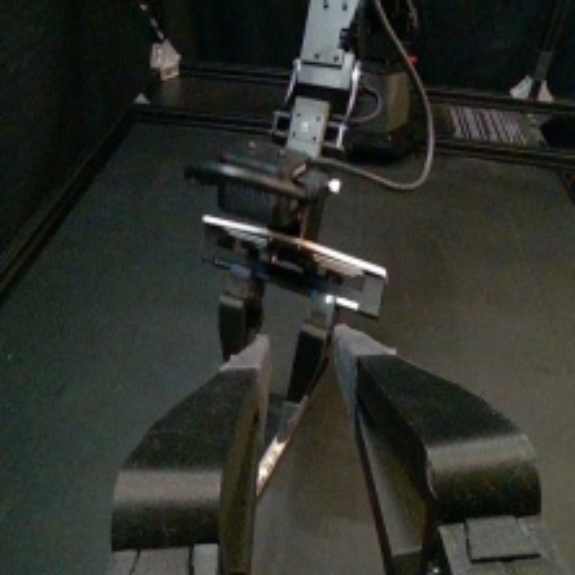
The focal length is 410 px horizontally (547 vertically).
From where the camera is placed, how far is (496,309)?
473 millimetres

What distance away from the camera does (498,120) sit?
2.504 feet

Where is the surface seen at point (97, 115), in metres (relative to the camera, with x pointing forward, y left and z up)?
(0.672, 0.317, 0.215)

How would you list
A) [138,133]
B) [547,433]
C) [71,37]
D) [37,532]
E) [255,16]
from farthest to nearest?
1. [255,16]
2. [138,133]
3. [71,37]
4. [547,433]
5. [37,532]

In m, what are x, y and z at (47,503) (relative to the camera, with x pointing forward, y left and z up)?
(0.341, 0.202, -0.137)

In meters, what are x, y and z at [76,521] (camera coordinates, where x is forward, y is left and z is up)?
(0.333, 0.173, -0.144)

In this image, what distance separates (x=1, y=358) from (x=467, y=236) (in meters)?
0.574

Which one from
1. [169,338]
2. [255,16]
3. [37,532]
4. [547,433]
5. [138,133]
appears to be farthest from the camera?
[255,16]

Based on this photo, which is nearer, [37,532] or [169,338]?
[37,532]

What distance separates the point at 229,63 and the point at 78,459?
0.716 m

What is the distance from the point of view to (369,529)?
330mm

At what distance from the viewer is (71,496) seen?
34.5cm

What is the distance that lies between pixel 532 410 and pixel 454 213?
25.4 centimetres

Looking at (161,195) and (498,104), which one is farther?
(498,104)

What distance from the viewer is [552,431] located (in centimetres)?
38.2

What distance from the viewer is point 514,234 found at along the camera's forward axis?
55.6cm

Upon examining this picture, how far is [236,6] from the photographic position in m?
0.832

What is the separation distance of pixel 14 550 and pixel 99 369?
13.8cm

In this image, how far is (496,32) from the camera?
75.0 centimetres

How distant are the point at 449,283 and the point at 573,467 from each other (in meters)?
0.195

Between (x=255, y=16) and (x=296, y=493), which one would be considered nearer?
(x=296, y=493)

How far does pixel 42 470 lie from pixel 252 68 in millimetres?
699

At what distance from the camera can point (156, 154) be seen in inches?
26.52
